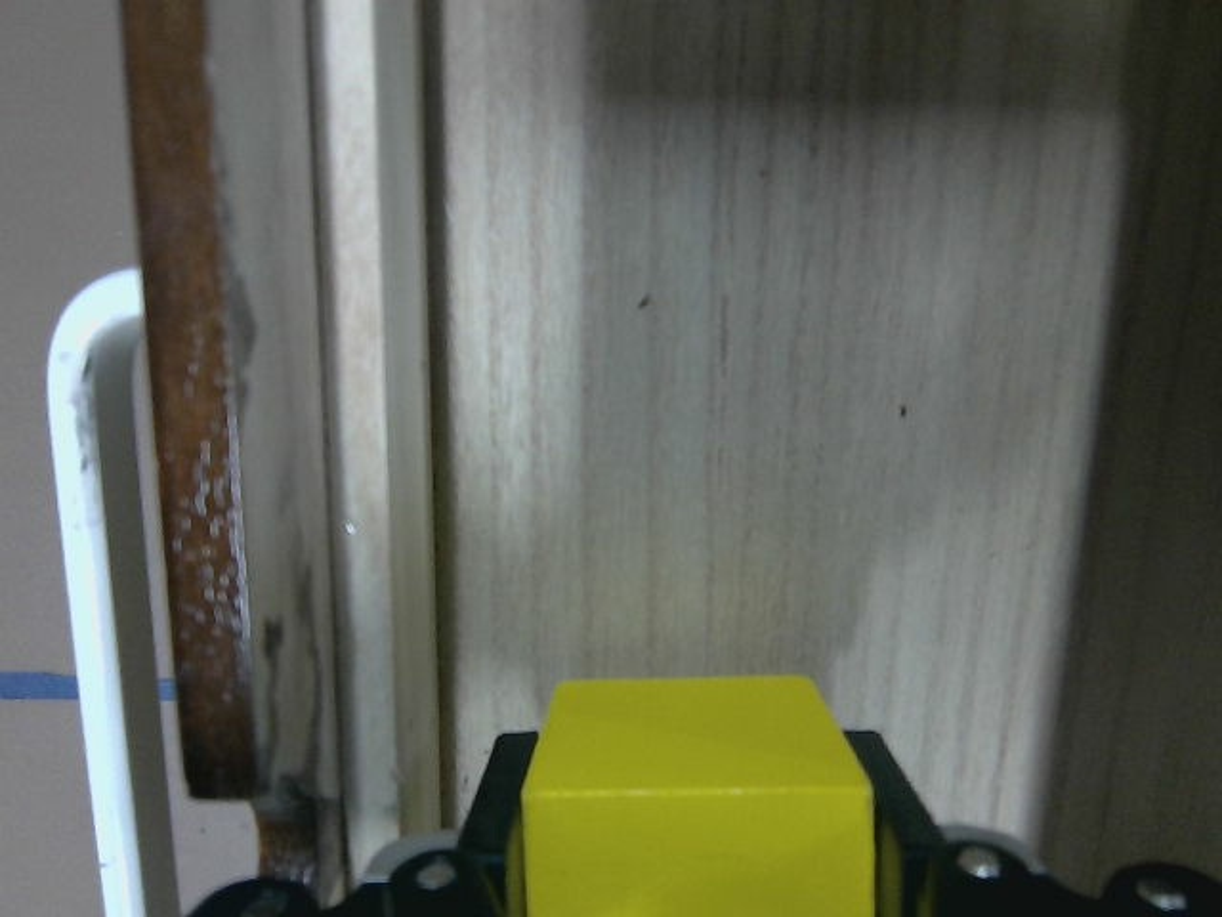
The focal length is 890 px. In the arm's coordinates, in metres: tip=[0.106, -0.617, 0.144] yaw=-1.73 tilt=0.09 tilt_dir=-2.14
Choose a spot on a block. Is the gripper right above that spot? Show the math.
Block: at (686, 784)
Where the gripper would land: (684, 779)
Offset right in the picture: about -0.004 m
Offset up in the picture: about 0.014 m
Picture right, in the arm's axes = (cos(yaw), sin(yaw)) = (cos(-1.73), sin(-1.73)) = (-0.159, -0.987)
Picture up, in the arm's axes = (-sin(yaw), cos(yaw)) = (0.987, -0.159)
Move = offset right * picture right + offset up * picture up = -0.004 * (-0.159, -0.987) + 0.014 * (0.987, -0.159) = (0.014, 0.002) m
New position = tip + move = (0.106, -0.617) + (0.014, 0.002) = (0.120, -0.615) m
Length of the move = sqrt(0.014^2 + 0.002^2) = 0.014 m
Lined up (within 0.02 m)? 0.014 < 0.02, so yes
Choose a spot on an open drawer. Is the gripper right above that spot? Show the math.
Open drawer: at (762, 383)
Where the gripper would land: (684, 779)
Offset right in the picture: about 0.019 m
Offset up in the picture: about 0.070 m
Picture right, in the arm's axes = (cos(yaw), sin(yaw)) = (cos(-1.73), sin(-1.73)) = (-0.159, -0.987)
Picture up, in the arm's axes = (-sin(yaw), cos(yaw)) = (0.987, -0.159)
Move = offset right * picture right + offset up * picture up = 0.019 * (-0.159, -0.987) + 0.070 * (0.987, -0.159) = (0.066, -0.030) m
New position = tip + move = (0.106, -0.617) + (0.066, -0.030) = (0.172, -0.647) m
Length of the move = sqrt(0.066^2 + (-0.030)^2) = 0.072 m
Lined up (within 0.02 m)? 0.072 >= 0.02, so no
